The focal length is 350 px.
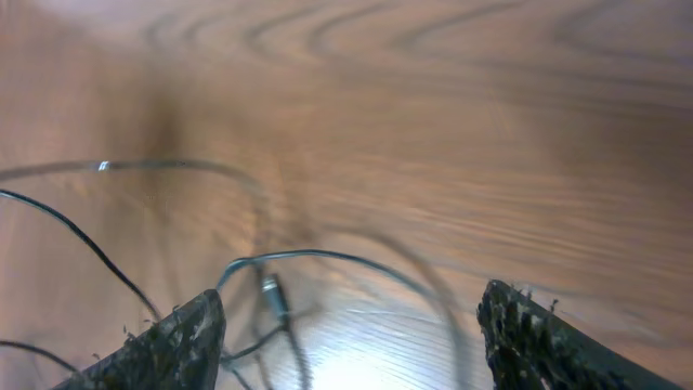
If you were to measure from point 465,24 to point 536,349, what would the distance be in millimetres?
326

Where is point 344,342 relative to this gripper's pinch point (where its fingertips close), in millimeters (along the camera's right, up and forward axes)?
(2, -96, 213)

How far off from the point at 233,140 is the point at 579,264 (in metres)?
0.355

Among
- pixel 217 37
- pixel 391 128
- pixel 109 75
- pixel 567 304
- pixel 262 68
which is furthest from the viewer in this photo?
pixel 109 75

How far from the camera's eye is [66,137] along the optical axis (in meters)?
0.547

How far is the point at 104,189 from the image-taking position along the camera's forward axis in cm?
48.3

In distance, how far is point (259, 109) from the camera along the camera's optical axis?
0.401 m

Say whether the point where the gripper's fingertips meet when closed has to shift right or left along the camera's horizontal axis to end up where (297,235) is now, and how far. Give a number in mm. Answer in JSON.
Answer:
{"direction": "left", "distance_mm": 45}

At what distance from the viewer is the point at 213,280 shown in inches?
14.88

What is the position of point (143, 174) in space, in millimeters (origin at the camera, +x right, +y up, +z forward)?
(-261, 24, 456)

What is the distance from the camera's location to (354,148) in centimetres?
34.3

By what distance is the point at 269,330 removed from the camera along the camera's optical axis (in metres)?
0.339

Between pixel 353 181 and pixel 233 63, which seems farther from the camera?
pixel 233 63

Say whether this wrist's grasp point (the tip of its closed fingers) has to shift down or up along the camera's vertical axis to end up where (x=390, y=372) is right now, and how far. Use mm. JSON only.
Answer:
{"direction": "down", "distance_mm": 112}

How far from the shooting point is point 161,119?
466 millimetres

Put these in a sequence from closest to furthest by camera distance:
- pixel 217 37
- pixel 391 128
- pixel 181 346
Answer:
pixel 181 346
pixel 391 128
pixel 217 37

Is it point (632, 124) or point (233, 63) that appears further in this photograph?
point (233, 63)

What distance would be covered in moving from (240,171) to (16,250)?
430mm

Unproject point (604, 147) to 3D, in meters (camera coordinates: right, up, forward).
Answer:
(0.195, 0.034, 0.260)

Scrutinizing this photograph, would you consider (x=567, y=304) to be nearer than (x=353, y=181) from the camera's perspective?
Yes

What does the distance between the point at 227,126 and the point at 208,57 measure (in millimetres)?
110

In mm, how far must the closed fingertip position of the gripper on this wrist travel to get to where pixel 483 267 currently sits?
214

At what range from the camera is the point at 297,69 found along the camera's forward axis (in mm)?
391

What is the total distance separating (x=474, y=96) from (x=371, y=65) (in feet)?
0.355

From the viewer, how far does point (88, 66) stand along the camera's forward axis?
0.564 metres

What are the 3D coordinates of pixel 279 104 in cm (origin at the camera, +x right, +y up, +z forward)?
(-7.0, 9.9, 39.1)

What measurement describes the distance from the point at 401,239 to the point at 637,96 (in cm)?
20.8
